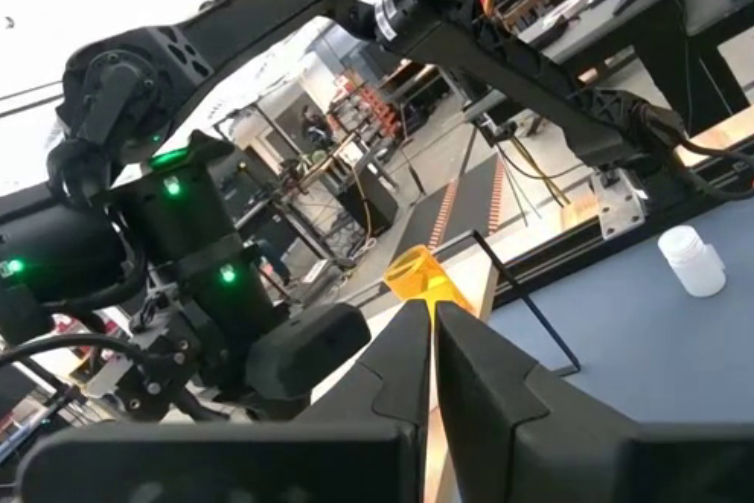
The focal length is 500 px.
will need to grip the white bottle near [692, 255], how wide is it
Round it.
4 cm
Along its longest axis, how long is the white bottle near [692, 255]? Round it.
I make the white bottle near [692, 255] about 7 cm.
